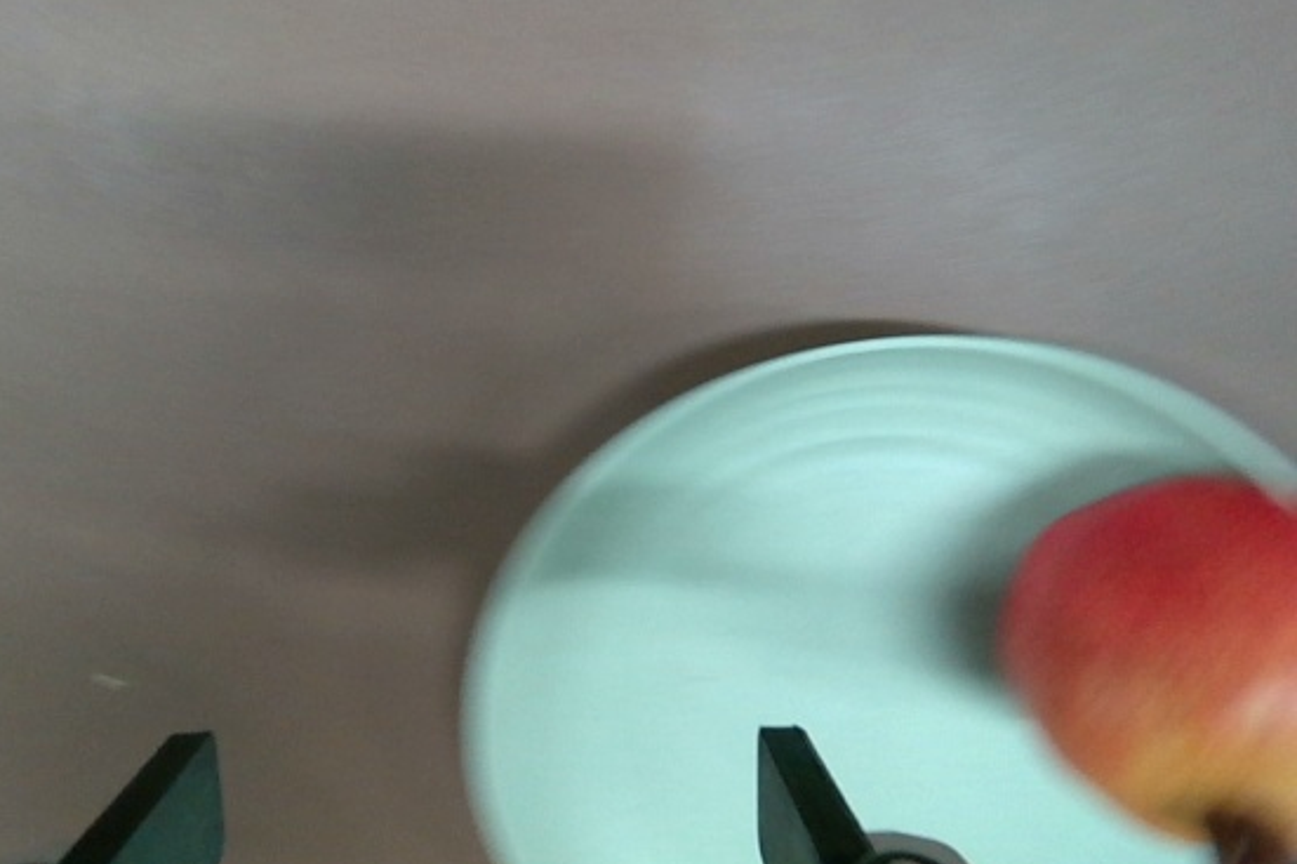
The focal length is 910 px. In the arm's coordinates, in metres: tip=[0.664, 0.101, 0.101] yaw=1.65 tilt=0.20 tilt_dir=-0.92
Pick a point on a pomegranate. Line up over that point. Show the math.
Pomegranate: pixel (1168, 648)
Going straight down, the gripper lands at: (560, 564)
Offset right in the picture ≈ 0.132 m
Offset up in the picture ≈ 0.005 m, ignoring height (the point only appears below the landing spot because of the viewpoint)
Picture right, in the arm's axes = (cos(yaw), sin(yaw)) = (cos(1.65), sin(1.65)) = (-0.079, 0.997)
Picture up, in the arm's axes = (-sin(yaw), cos(yaw)) = (-0.997, -0.079)
Move = offset right · picture right + offset up · picture up = 0.132 · (-0.079, 0.997) + 0.005 · (-0.997, -0.079) = (-0.015, 0.131) m
Target = tip + move = (0.664, 0.101) + (-0.015, 0.131) = (0.649, 0.232) m
Length of the move = √((-0.015)² + 0.131²) = 0.132 m
Lined up before the move (within 0.02 m)? 0.132 ≥ 0.02, so no
